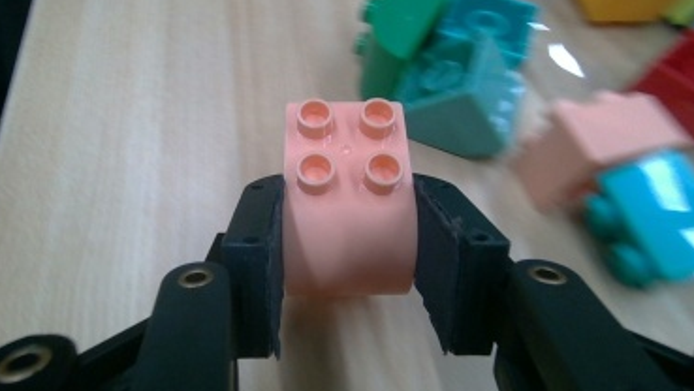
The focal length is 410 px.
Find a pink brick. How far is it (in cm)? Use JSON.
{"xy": [348, 200], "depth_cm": 9.4}
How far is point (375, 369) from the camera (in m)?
0.112
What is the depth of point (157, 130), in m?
0.147
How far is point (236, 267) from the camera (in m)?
0.070
